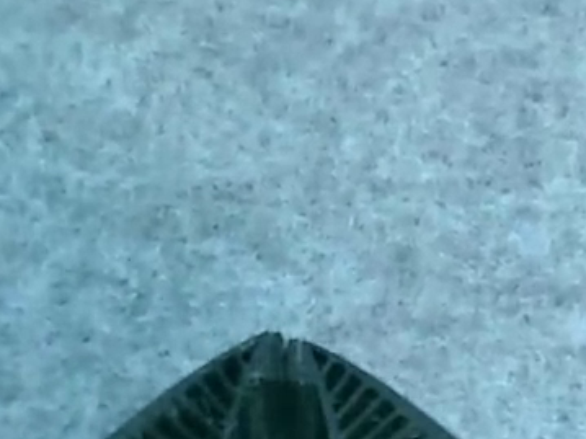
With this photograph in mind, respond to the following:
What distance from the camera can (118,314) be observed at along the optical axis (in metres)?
0.13

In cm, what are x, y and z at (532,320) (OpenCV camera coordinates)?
(4.4, 1.9, 13.3)

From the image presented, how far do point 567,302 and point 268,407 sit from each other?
6.1 cm

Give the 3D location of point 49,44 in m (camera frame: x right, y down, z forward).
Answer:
(-0.043, -0.031, 0.135)

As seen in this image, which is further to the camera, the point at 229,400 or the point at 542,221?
the point at 542,221

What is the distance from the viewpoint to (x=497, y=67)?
138mm

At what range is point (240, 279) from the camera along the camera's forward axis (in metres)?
0.13

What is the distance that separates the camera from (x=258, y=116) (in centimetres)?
13.5

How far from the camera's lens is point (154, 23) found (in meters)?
0.14

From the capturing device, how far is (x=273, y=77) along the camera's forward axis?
13.6 cm

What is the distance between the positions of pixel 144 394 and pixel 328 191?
47mm

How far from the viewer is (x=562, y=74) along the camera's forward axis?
0.14m

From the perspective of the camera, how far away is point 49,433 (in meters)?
0.13

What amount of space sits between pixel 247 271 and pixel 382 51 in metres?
0.05

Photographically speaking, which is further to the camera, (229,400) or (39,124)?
(39,124)

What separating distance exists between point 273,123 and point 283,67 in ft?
0.04

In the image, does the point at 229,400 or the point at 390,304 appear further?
the point at 390,304

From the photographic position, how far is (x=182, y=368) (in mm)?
128

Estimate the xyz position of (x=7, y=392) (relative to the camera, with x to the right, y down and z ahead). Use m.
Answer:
(-0.047, 0.029, 0.126)

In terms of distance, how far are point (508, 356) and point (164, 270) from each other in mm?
64

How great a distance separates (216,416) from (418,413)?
2.8 centimetres
